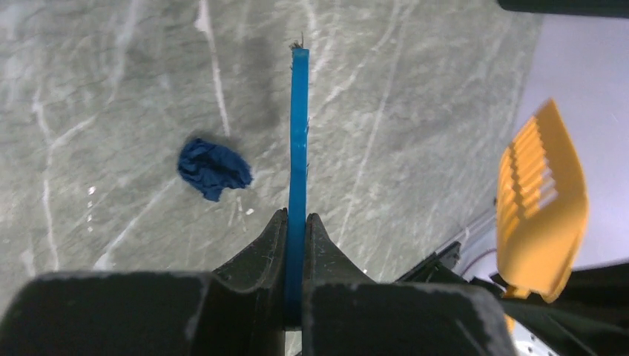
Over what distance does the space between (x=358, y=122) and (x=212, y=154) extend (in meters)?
0.17

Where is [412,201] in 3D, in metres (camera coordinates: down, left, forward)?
(0.033, -0.151, 0.489)

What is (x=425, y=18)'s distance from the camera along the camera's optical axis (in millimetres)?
357

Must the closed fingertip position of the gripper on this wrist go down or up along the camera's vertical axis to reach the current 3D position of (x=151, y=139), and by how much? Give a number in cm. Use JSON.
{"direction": "up", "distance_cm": 4.6}

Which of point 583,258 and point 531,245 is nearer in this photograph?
point 531,245

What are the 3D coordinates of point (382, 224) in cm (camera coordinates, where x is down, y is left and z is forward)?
(6.3, -9.8, 45.8)

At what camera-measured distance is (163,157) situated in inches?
9.20

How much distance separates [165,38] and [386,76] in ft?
0.75

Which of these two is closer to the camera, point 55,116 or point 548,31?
point 55,116

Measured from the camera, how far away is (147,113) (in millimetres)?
216

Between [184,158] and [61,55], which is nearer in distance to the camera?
[61,55]

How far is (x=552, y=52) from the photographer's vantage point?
57.7cm

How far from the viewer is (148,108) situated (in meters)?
0.22

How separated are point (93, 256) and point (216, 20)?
0.19 metres

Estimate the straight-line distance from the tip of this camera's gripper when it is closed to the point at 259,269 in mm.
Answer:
67

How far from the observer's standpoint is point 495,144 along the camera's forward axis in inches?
24.19

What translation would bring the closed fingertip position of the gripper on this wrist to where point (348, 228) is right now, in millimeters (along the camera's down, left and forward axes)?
(44, -51, 260)

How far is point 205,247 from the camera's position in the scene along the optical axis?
0.28 meters

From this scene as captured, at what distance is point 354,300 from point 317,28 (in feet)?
0.92

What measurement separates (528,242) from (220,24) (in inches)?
9.32

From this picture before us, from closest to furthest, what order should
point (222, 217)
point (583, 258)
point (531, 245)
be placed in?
1. point (531, 245)
2. point (222, 217)
3. point (583, 258)

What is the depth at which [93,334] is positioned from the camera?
3.1 cm

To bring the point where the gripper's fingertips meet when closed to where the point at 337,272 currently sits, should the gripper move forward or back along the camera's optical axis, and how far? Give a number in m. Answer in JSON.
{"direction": "back", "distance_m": 0.068}

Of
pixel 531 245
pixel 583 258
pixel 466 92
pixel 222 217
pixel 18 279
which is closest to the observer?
pixel 531 245

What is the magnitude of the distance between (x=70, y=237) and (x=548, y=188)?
0.29 metres

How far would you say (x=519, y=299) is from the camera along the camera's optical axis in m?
0.26

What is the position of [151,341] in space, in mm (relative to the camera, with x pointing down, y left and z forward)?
(16, 16, 31)
